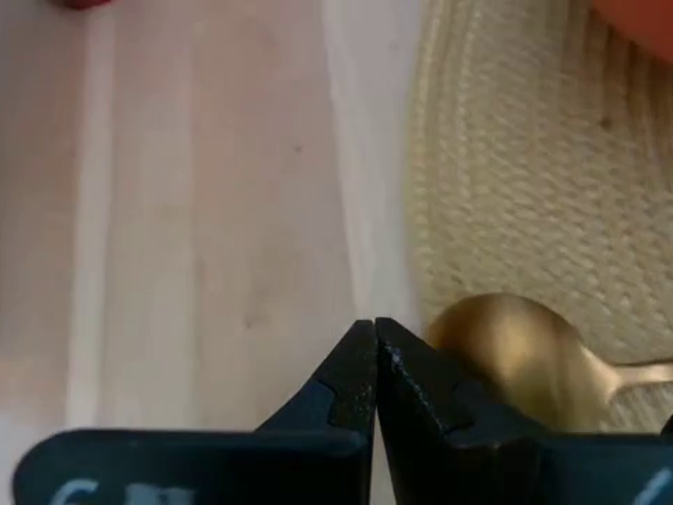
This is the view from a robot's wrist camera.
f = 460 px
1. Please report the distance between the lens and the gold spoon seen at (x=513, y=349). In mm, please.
100 millimetres
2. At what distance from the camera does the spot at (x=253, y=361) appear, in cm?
12.8 centimetres
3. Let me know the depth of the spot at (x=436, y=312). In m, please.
0.119 metres
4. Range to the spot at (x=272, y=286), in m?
0.131 metres
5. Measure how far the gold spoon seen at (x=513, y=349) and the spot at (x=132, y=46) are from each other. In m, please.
0.165 metres
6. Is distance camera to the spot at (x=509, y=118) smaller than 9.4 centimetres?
Nope
